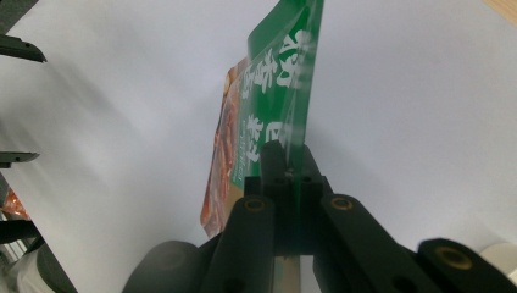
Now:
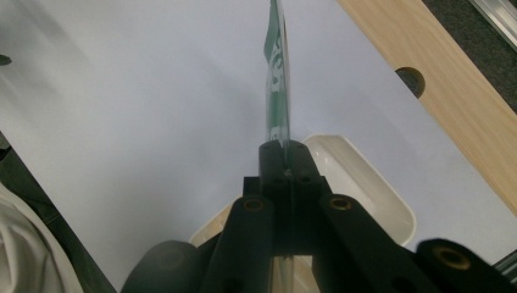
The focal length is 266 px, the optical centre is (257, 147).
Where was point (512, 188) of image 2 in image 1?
out of view
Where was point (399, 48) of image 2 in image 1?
out of view
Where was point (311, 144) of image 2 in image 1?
[498, 256]
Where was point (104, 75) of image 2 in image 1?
[161, 154]
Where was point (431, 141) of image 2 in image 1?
out of view
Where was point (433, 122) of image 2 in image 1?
out of view
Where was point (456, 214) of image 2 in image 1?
out of view
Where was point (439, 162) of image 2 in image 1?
out of view
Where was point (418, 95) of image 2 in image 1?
out of view
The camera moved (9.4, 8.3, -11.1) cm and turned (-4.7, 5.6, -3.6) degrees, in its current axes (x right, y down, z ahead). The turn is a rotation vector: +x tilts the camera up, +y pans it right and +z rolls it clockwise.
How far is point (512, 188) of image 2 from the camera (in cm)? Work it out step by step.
Same point in image 1: out of view, so can't triangulate
Depth ≈ 34.5 cm
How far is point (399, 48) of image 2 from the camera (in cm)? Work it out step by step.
Same point in image 1: out of view, so can't triangulate
Depth ≈ 35.8 cm
